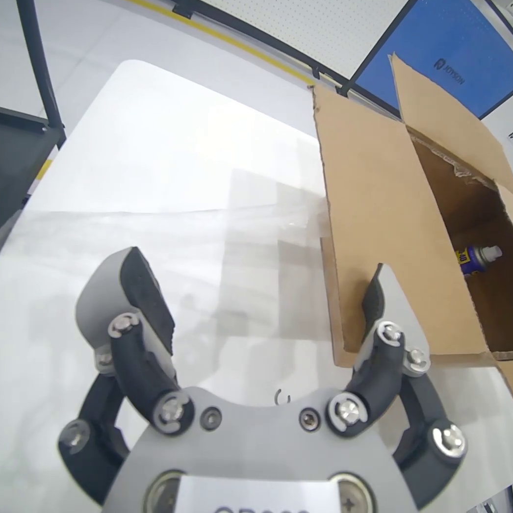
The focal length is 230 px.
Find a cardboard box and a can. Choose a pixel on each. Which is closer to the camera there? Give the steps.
Cardboard box: pixel (425, 186), depth ≈ 20.0 cm
Can: pixel (474, 260), depth ≈ 33.2 cm
Depths: 20.0 < 33.2
Closer to the camera: cardboard box
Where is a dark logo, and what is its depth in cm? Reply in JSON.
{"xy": [441, 64], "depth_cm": 189.5}
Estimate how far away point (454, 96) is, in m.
2.140
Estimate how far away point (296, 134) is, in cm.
43.7
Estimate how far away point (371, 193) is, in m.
0.172
